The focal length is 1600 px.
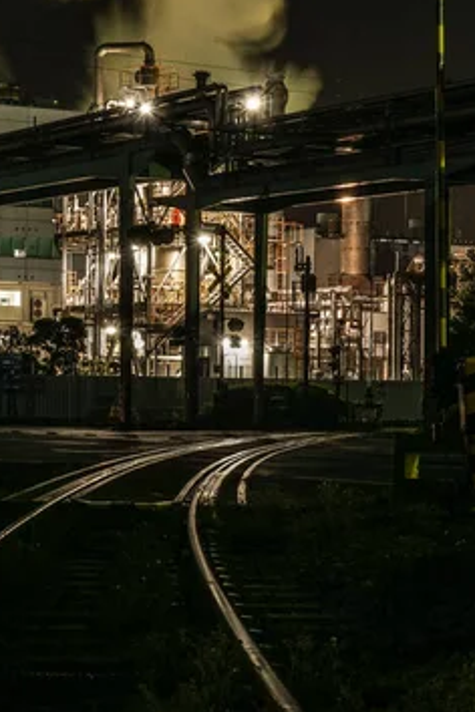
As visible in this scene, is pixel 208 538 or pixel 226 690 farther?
pixel 208 538

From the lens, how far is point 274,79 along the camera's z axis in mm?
74865

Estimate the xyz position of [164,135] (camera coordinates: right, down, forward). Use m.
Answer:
(-2.48, -7.43, 53.65)

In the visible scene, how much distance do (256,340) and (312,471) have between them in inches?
1130

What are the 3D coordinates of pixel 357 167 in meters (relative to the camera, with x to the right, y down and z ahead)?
(3.69, -5.80, 49.12)

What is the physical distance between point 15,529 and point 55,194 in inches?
1751

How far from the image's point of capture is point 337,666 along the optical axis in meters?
9.11

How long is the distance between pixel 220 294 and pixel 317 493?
5033 centimetres

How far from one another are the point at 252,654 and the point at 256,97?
49.5 metres

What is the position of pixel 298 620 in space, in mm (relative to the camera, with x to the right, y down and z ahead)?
(423, 1826, 11043)

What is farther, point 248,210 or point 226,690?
point 248,210

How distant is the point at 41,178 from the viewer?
57.9 meters

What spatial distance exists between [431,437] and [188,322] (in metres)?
24.8

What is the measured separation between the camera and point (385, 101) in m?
48.1

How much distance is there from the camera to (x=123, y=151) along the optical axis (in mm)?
54944

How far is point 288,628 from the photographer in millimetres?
10658

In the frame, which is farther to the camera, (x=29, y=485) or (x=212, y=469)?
(x=212, y=469)

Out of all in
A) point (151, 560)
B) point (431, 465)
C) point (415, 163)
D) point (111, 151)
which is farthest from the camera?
point (111, 151)

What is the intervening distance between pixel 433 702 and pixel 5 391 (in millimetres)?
56408

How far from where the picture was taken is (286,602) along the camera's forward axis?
39.4 feet

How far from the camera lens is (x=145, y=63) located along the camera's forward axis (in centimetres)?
7937

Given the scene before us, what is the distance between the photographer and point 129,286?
5429cm

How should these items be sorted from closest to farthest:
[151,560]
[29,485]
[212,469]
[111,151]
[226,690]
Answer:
[226,690] → [151,560] → [29,485] → [212,469] → [111,151]
